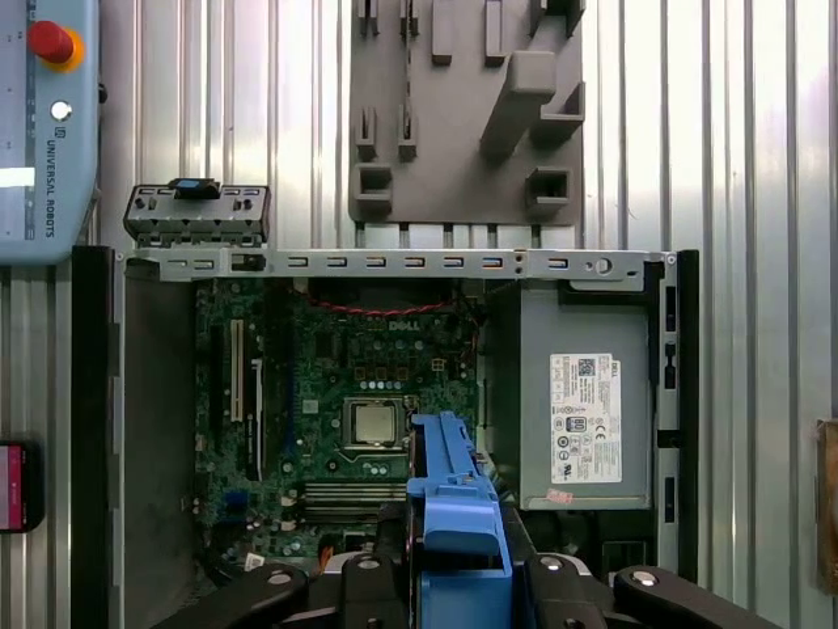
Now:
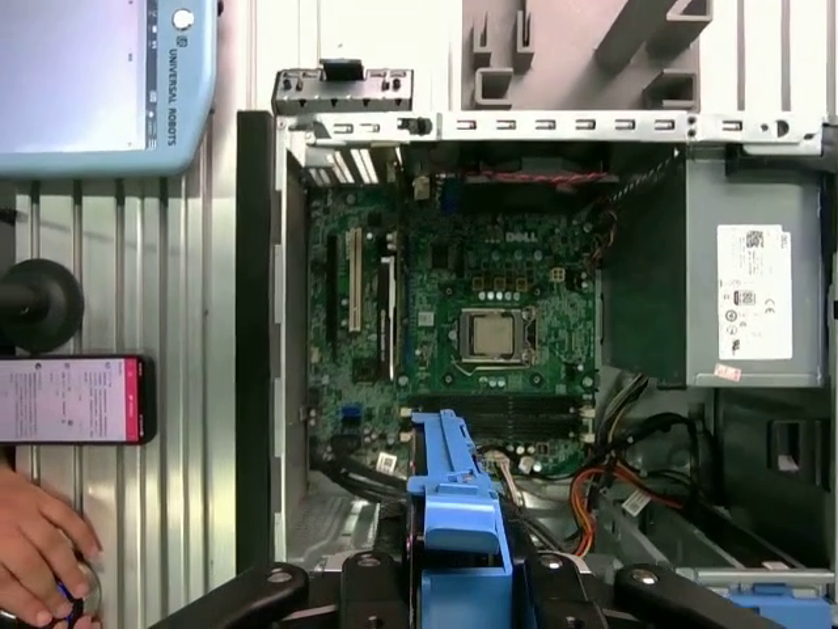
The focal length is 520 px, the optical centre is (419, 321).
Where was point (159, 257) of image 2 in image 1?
[47, 340]
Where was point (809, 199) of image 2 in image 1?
[639, 328]
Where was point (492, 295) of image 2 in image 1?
[374, 384]
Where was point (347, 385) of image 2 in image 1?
[232, 472]
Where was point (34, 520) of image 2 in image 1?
out of view
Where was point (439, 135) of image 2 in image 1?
[271, 271]
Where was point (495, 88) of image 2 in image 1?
[375, 181]
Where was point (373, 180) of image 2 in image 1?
hidden
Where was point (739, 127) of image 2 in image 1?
[564, 265]
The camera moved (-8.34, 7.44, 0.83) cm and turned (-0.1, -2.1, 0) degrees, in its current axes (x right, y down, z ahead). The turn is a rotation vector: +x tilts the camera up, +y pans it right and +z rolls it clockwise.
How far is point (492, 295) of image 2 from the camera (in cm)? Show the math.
Same point in image 1: (374, 384)
Lens distortion: small
Corrected for the turn = (374, 384) rotated by (0.1, 2.1, 0) degrees = (393, 383)
Shift in x = 393 - 492 = -99 px
Pixels from centre = 393 - 419 = -26 px
Depth = (focal length * move right - pixels from centre * move ahead) / shift = (520 * (-8.34) - (-26) * 0.83) / (-99) = (-4336.8 - (-21.58)) / (-99) = -4315.22 / (-99) = 43.6 cm
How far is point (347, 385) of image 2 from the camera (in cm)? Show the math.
Same point in image 1: (232, 472)
Lens distortion: small
Corrected for the turn = (232, 472) rotated by (0.1, 2.1, 0) degrees = (253, 469)
Shift in x = 253 - 347 = -94 px
Pixels from centre = 253 - 419 = -166 px
Depth = (focal length * move right - pixels from centre * move ahead) / shift = (520 * (-8.34) - (-166) * 0.83) / (-94) = (-4336.8 - (-137.78)) / (-94) = -4199.02 / (-94) = 44.7 cm
